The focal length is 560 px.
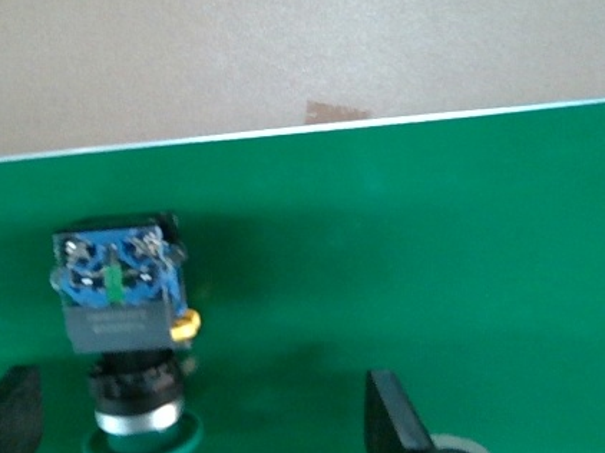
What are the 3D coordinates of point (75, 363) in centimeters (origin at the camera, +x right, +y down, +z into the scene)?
(-8.1, 4.9, 19.5)

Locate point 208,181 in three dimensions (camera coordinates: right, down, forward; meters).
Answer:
(-0.032, -0.016, 0.187)

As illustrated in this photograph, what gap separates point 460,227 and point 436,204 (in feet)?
0.037

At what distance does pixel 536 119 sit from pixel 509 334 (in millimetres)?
72

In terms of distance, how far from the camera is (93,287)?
174 millimetres

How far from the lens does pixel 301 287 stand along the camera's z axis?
193 mm

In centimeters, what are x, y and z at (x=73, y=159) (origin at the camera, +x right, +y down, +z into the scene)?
(-7.9, -2.3, 18.3)

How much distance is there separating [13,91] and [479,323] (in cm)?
22.4

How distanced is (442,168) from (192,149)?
84 mm

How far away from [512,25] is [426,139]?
102 mm

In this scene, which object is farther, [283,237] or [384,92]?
[384,92]

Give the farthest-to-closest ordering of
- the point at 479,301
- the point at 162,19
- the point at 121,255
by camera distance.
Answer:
the point at 162,19 > the point at 479,301 > the point at 121,255

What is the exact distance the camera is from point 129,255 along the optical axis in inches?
6.82

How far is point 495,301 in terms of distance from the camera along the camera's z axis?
19.6 centimetres

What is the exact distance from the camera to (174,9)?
243 millimetres

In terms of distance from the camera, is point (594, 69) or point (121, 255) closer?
point (121, 255)

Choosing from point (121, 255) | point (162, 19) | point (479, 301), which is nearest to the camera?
point (121, 255)

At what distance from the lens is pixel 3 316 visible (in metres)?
0.191

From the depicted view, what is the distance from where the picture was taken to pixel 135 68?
24.7 centimetres

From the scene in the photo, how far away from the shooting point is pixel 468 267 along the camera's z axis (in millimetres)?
194

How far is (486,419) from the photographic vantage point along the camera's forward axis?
0.201m

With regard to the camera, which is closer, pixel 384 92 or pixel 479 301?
pixel 479 301

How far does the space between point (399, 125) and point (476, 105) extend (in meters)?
0.086
